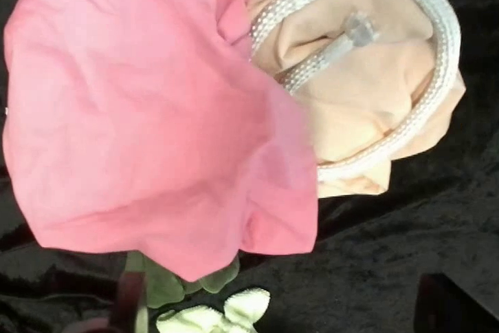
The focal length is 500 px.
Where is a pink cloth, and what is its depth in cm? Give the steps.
Position in the image: (159, 155)
Edges: (5, 124), (306, 124)
Size in the image = 306 - 5 = 301 px
Real size ~ 22.0 cm
Distance = focal length * real size / size in the image = 500 * 22.0 / 301 = 36.5 cm
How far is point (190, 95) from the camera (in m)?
0.363
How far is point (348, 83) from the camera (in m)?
0.360
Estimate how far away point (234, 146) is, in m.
0.357
